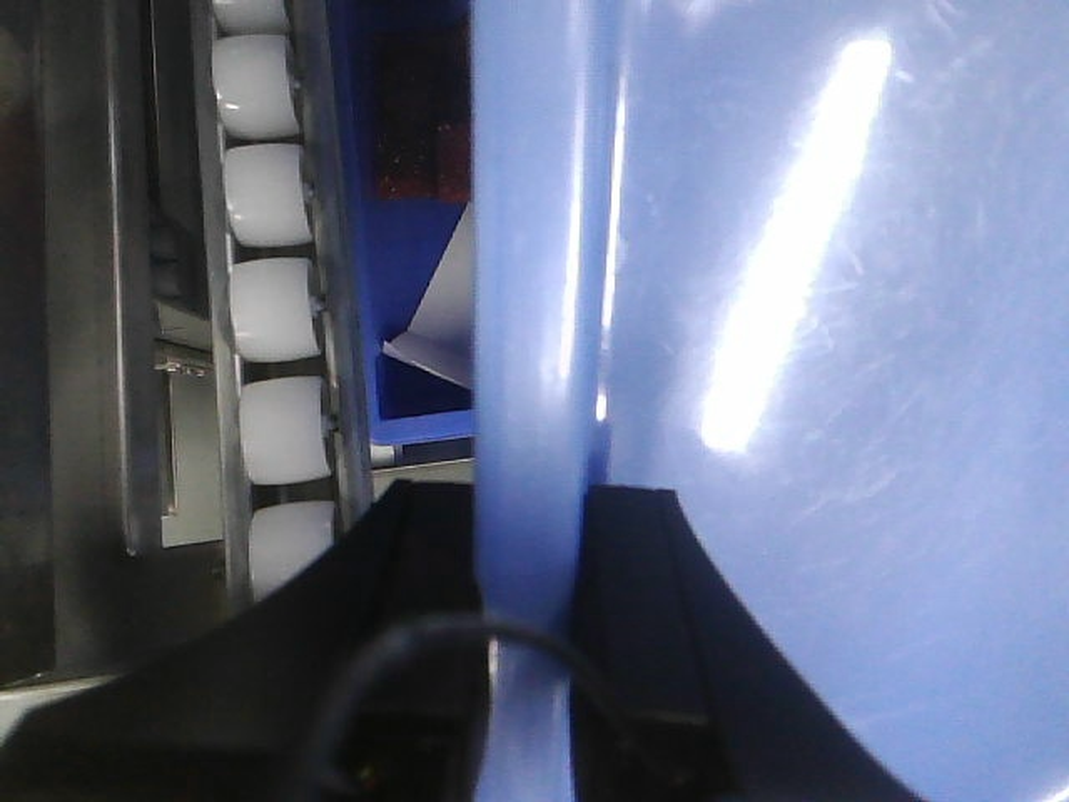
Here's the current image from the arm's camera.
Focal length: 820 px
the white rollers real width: 2.5 centimeters.
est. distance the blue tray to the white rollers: 17.0 centimeters.
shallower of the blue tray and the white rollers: The blue tray.
